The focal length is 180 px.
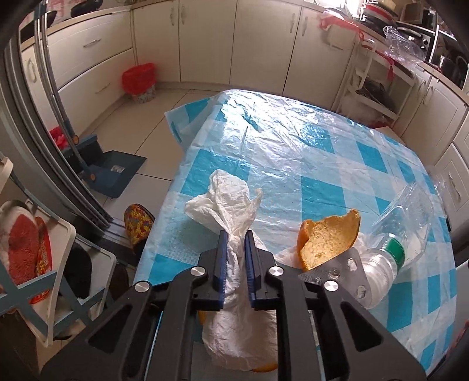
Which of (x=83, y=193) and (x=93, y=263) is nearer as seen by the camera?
(x=93, y=263)

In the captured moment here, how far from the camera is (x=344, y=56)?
0.699 metres

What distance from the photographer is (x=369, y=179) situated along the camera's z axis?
19.2 cm

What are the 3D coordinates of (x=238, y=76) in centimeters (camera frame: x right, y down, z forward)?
(3.2, -74.6, 101.9)

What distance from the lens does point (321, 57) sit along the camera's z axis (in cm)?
76.9

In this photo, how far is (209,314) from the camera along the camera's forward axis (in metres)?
0.086

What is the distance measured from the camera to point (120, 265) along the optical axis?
43.1 centimetres

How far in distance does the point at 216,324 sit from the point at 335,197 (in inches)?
6.33

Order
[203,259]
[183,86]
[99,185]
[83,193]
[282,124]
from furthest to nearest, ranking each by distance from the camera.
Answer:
[183,86] > [99,185] > [83,193] > [282,124] > [203,259]

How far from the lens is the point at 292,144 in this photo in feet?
0.682

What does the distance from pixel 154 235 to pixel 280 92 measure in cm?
120.9

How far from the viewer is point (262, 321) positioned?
0.085m

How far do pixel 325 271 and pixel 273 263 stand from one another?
0.036 m

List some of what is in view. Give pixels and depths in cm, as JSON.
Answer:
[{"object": "blue-and-white checked table", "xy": [308, 152], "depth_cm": 20.4}, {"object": "silver blister pack", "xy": [340, 269], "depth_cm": 8.9}, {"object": "crumpled white tissue", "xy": [231, 210], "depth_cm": 13.3}]

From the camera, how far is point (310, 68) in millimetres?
849

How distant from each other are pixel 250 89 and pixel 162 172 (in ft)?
2.694

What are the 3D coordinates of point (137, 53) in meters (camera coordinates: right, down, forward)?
(-0.695, -0.991, 0.882)

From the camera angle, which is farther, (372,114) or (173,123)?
(372,114)
